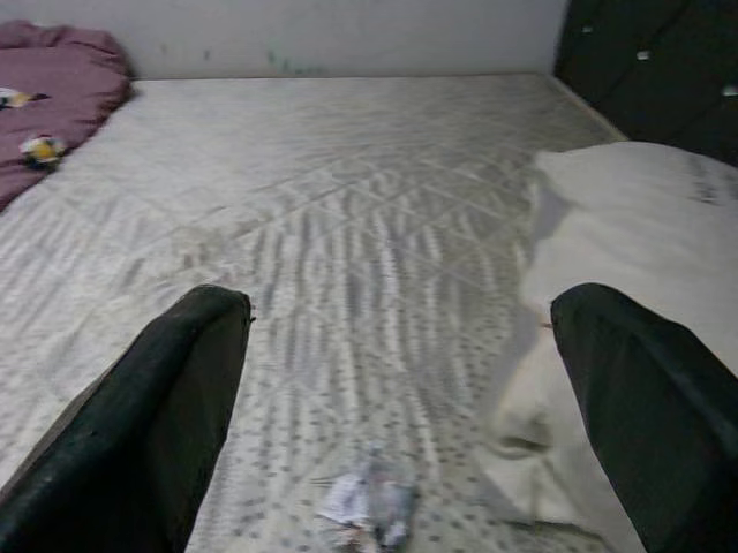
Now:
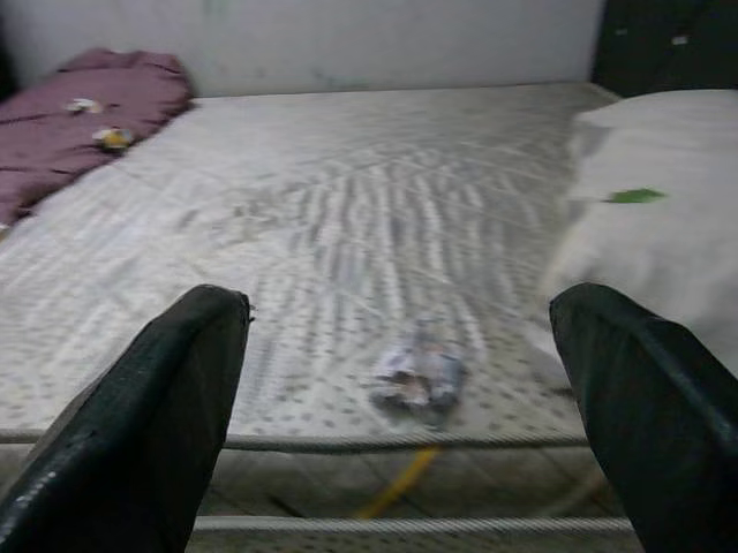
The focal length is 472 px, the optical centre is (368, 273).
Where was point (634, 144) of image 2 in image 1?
[590, 239]
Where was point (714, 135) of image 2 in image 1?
[664, 245]
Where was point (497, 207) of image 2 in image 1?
[455, 260]
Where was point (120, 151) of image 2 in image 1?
[52, 165]
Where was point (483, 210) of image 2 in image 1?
[441, 264]
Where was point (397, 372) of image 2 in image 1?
[351, 522]
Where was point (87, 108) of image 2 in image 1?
[10, 101]
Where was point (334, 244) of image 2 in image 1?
[289, 315]
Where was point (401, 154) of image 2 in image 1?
[360, 178]
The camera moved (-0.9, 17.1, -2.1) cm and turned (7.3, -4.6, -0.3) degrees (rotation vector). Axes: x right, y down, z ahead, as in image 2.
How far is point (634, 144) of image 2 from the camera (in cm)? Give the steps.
In image 1: (590, 239)
Lens distortion: small
With the camera's turn undone = (590, 239) rotated by (-7.3, 4.6, 0.3) degrees = (638, 300)
Disparity in y = 300 − 144 = 156 px
Pixels from centre = 300 − 273 = 27 px
Depth = (focal length × move down − pixels from centre × move ahead) / disparity = (472 × 17.1 − 27 × (-2.1)) / 156 = (8071.2 − (-56.7)) / 156 = 8127.9 / 156 = 52.1 cm
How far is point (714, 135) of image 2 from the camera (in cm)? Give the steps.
In image 1: (664, 245)
Lens distortion: small
With the camera's turn undone = (664, 245) rotated by (-7.3, 4.6, 0.3) degrees = (720, 307)
Disparity in y = 307 − 135 = 172 px
Pixels from centre = 307 − 273 = 34 px
Depth = (focal length × move down − pixels from centre × move ahead) / disparity = (472 × 17.1 − 34 × (-2.1)) / 172 = (8071.2 − (-71.4)) / 172 = 8142.6 / 172 = 47.3 cm
